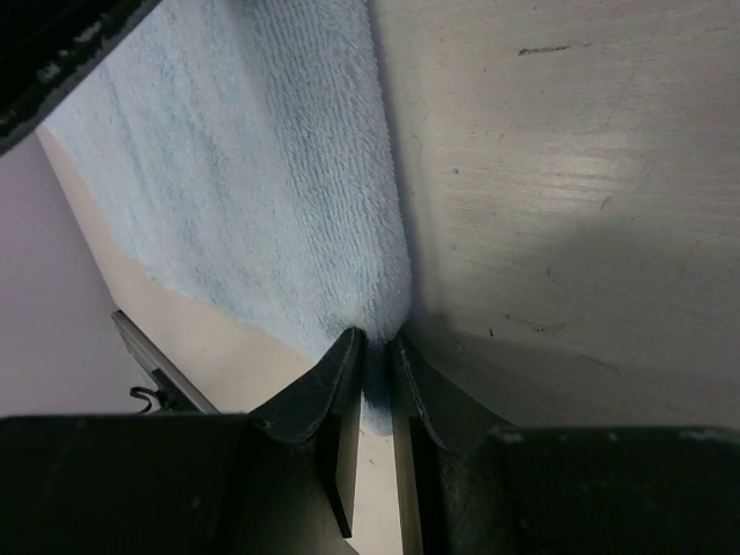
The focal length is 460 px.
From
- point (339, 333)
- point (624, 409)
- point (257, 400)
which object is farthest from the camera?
point (257, 400)

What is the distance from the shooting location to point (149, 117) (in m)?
0.217

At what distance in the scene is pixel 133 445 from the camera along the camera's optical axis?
1.29 inches

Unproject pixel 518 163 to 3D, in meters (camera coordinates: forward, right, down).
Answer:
(0.095, 0.029, -0.025)

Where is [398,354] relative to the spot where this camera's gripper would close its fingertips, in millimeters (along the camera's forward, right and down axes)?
(-30, 6, 0)

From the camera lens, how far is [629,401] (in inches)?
3.87

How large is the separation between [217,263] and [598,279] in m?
0.194

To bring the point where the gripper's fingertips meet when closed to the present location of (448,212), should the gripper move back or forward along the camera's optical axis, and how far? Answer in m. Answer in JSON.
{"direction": "back", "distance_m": 0.035}

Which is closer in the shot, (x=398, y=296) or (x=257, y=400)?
(x=398, y=296)

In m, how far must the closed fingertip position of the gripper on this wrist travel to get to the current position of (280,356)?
0.111

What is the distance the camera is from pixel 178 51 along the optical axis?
0.169 meters

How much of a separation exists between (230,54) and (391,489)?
0.621 feet

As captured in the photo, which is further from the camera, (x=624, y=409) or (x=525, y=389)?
(x=525, y=389)

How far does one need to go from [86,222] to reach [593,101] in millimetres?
664

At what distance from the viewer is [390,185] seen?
12.5cm

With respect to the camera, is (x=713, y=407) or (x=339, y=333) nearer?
(x=713, y=407)

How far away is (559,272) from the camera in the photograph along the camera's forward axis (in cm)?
9.8

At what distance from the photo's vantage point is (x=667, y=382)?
9.0 centimetres

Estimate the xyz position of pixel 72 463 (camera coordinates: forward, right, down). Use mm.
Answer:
(32, -22, 13)

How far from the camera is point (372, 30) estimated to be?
0.109 meters

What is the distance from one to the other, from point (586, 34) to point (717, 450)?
0.070 meters

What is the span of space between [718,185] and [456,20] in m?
0.058

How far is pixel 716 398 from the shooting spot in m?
0.084

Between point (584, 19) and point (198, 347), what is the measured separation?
1.234 ft

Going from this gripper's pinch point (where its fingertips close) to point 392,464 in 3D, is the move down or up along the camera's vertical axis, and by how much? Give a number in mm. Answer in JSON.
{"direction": "down", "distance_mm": 61}

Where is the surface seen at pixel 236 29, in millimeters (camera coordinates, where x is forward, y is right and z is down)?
(137, -43, -77)

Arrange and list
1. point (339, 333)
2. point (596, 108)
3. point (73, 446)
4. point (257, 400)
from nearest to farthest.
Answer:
point (73, 446) → point (596, 108) → point (339, 333) → point (257, 400)
